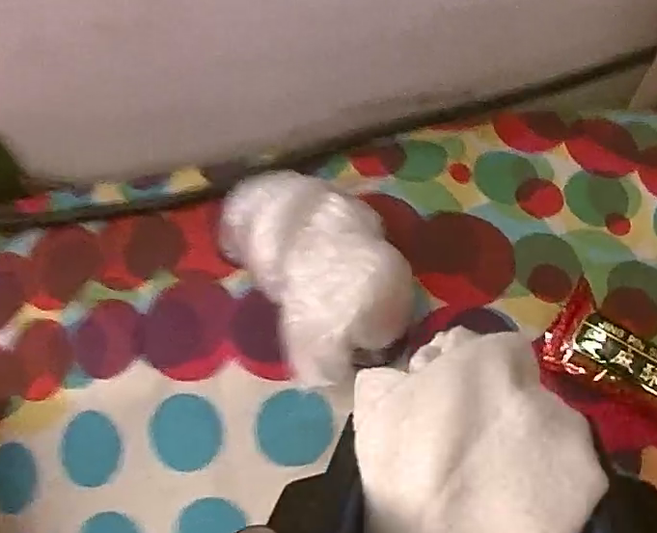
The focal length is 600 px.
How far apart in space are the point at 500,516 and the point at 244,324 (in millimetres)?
121

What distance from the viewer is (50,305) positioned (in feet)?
0.669

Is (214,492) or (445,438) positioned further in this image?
(214,492)

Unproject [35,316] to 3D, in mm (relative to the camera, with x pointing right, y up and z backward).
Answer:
(-112, -18, -203)

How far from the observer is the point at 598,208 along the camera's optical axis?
19.8cm

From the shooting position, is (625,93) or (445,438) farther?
(625,93)

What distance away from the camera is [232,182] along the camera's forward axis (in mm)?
218

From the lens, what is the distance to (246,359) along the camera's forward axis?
0.612 ft

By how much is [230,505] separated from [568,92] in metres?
0.199

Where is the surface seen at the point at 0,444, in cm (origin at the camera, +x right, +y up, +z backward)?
(-12.1, -6.1, -18.1)

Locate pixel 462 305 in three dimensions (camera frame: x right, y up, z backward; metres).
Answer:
(0.043, -0.013, -0.187)

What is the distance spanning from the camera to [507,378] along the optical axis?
0.338 feet

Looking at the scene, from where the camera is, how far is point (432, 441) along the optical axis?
0.097 m

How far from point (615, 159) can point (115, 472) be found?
0.212m

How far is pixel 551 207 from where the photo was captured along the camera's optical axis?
200mm

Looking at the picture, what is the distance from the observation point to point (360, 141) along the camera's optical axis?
221mm

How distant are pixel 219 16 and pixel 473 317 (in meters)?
0.134

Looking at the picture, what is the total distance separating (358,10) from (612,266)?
128 mm

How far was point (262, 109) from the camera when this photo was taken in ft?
0.749

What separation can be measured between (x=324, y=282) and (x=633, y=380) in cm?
9.5

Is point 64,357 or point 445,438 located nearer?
point 445,438
